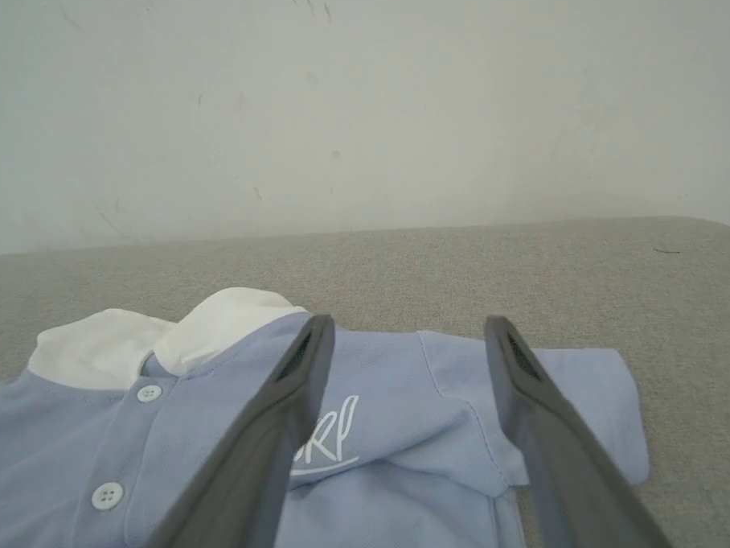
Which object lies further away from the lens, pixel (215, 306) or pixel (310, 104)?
pixel (310, 104)

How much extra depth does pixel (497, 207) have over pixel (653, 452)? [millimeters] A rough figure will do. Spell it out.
three hundred forty-nine millimetres

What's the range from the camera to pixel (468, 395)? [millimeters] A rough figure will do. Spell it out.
two hundred one millimetres

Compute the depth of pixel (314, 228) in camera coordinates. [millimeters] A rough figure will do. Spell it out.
six hundred eight millimetres

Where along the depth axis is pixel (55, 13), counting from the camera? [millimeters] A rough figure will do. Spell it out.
four hundred seventy-three millimetres

